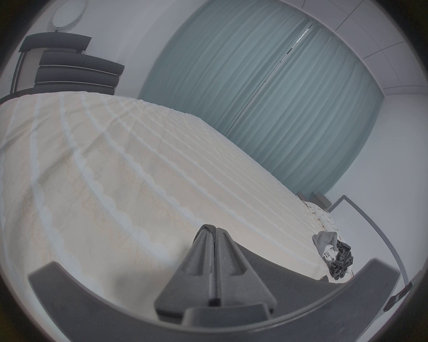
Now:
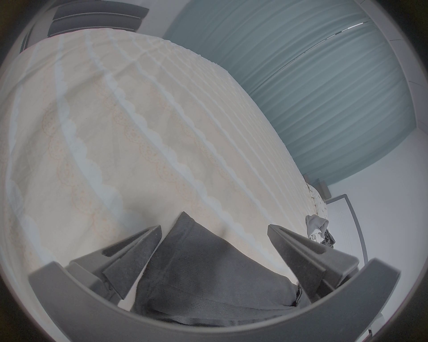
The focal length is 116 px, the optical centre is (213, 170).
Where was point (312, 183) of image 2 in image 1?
[308, 198]
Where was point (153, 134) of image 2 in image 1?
[122, 216]
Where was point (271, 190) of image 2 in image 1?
[265, 233]
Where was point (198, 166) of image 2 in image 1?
[174, 240]
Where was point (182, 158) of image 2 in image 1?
[155, 237]
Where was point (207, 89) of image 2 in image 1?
[179, 145]
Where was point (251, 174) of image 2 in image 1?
[237, 225]
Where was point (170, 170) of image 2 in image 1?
[143, 253]
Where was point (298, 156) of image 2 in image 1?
[286, 178]
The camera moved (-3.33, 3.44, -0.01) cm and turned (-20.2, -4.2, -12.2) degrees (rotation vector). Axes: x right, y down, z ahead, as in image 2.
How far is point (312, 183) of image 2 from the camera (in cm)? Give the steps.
Match in image 1: (308, 198)
Lens distortion: too large to triangulate
Depth ~ 144.9 cm
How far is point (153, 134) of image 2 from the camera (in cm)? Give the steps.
Match in image 1: (122, 216)
Lens distortion: too large to triangulate
Depth ~ 13.1 cm
